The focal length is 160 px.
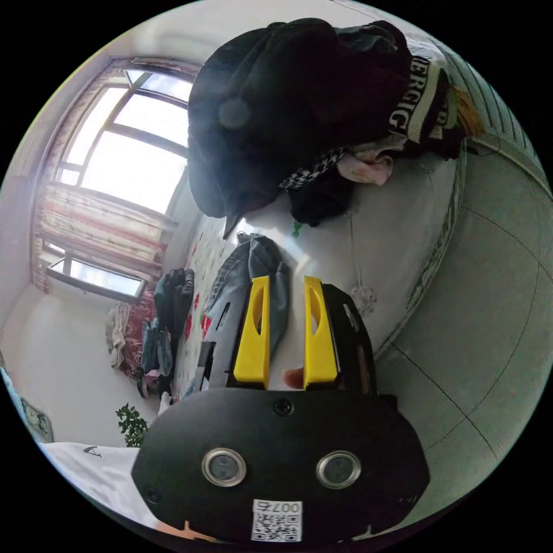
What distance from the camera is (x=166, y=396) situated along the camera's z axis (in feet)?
2.787

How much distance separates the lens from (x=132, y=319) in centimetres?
130.4

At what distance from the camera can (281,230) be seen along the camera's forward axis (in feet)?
1.120

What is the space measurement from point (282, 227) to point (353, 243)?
0.179 meters

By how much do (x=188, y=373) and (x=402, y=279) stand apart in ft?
2.765

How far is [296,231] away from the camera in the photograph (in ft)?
0.990

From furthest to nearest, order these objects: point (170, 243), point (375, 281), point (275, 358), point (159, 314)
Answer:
point (170, 243), point (159, 314), point (275, 358), point (375, 281)

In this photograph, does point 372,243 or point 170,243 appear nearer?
point 372,243

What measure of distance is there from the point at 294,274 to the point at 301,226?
95 millimetres

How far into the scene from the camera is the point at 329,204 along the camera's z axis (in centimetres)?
22.4

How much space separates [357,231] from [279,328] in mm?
185

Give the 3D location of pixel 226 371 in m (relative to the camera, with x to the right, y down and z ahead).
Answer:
(-0.021, 0.038, 0.062)

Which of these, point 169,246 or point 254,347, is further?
point 169,246

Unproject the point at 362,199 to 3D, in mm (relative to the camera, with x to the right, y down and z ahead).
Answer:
(130, -124, 206)

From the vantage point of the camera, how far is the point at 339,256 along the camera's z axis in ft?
0.712

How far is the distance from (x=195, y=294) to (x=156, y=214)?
1544 mm

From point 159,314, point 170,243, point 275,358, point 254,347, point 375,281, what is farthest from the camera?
point 170,243

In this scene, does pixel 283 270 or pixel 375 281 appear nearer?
pixel 375 281

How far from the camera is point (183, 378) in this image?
2.262 ft

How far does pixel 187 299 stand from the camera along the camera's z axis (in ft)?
2.675

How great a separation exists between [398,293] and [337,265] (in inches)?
3.59

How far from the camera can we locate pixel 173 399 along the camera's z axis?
2.711 feet

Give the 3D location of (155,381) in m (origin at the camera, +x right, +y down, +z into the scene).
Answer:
(-1.149, 0.950, 1.133)
